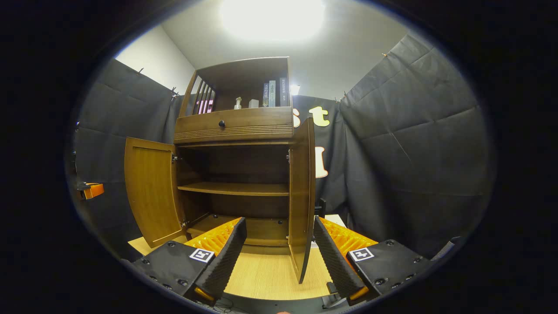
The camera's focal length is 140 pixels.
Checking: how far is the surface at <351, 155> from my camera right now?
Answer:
111.5 cm
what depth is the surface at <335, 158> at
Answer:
126.0 cm
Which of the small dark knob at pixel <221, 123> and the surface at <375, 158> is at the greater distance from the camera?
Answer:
the surface at <375, 158>
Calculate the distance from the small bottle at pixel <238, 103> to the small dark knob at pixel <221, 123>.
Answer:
34.6 cm
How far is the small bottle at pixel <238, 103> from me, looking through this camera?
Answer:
76.3 cm
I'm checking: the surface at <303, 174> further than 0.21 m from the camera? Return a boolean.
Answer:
true
